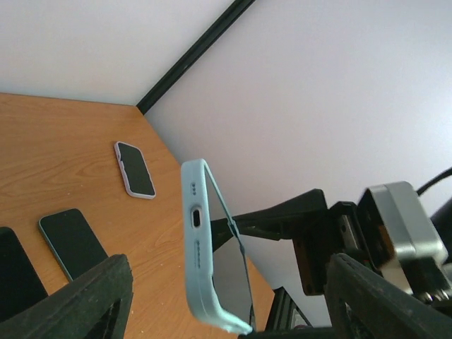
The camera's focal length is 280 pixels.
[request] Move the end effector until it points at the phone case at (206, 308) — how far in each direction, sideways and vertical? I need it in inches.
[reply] left: 0.3in / down: 0.9in
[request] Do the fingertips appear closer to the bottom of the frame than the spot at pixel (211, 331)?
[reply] no
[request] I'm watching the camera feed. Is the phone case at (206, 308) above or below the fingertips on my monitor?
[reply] below
